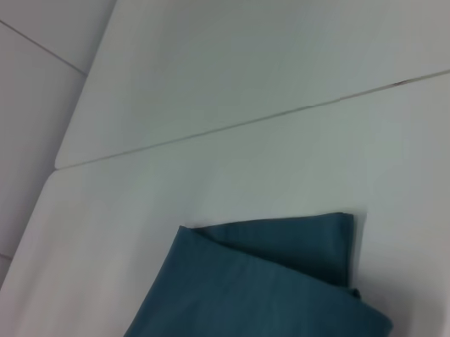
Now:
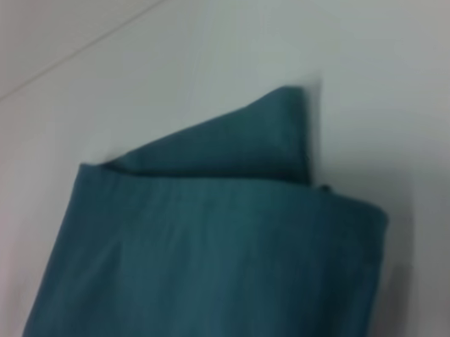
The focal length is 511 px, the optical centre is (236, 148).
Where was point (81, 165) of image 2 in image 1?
[181, 226]
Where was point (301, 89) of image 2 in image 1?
[352, 216]
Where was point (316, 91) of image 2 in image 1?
[362, 219]
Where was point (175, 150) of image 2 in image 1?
[253, 233]
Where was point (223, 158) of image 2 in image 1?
[288, 249]
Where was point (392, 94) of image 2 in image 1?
[411, 236]
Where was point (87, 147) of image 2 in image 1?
[185, 213]
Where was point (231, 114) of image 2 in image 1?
[300, 218]
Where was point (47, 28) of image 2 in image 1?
[165, 110]
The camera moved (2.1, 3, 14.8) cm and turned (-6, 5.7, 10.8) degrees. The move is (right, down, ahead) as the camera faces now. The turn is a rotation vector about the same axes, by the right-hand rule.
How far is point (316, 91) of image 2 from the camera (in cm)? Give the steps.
Match in image 1: (362, 219)
Lens distortion: small
Without the rotation = (362, 219) rotated by (6, -5.7, -10.8) degrees = (315, 145)
Parallax in y = 145 − 91 = 54 px
Pixels from centre = 145 − 148 = -3 px
Depth = (focal length × move down − pixels from centre × move ahead) / parallax = (511 × 3 − (-3) × 14.8) / 54 = (1533 − (-44.4)) / 54 = 1577.4 / 54 = 29.2 cm
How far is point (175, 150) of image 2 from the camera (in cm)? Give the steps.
Match in image 1: (253, 233)
Lens distortion: small
Without the rotation = (253, 233) rotated by (6, -5.7, -10.8) degrees = (213, 179)
Parallax in x = 213 − 175 = 38 px
Pixels from centre = 213 − 236 = -23 px
Depth = (focal length × move right − pixels from centre × move ahead) / parallax = (511 × 2.1 − (-23) × 14.8) / 38 = (1073.1 − (-340.4)) / 38 = 1413.5 / 38 = 37.2 cm
